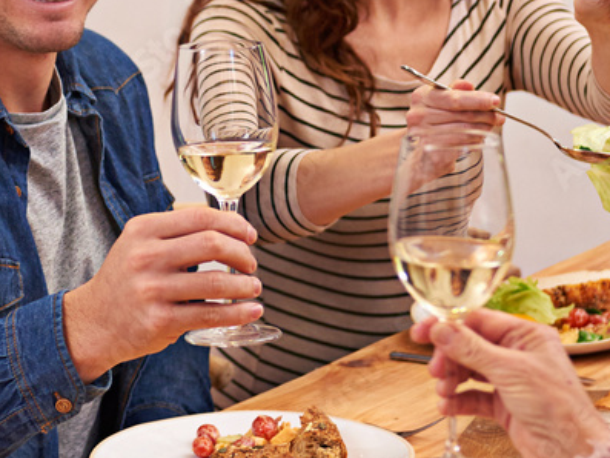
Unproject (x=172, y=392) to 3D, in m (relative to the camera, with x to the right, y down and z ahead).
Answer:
(-0.18, 0.23, 1.98)

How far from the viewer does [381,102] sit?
232cm

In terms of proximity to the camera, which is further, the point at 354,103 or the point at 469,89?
the point at 354,103

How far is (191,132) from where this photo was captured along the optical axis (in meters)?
1.48

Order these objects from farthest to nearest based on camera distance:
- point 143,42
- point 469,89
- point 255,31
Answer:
point 143,42
point 255,31
point 469,89

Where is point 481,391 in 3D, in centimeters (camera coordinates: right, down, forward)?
(13, 12, 99)

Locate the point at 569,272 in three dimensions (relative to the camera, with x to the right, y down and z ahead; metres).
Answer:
(0.41, 0.07, 2.11)

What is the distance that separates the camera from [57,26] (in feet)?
5.80

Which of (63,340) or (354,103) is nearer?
(63,340)

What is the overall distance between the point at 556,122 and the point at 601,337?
210 cm

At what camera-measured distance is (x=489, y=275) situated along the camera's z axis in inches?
38.8

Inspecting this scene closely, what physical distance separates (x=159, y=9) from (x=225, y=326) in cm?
300

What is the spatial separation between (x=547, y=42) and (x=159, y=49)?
2.03 m

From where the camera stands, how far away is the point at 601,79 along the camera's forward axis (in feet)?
7.42

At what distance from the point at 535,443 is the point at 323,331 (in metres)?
1.41

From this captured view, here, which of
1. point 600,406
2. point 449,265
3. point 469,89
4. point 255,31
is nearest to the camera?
point 449,265

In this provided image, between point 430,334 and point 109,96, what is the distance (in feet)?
3.93

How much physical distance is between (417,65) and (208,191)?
36.8 inches

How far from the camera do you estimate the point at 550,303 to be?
181 cm

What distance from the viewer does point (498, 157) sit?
1.00 meters

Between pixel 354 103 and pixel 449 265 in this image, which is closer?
pixel 449 265

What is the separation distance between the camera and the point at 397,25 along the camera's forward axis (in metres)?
2.41

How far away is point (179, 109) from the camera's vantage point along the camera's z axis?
58.2 inches
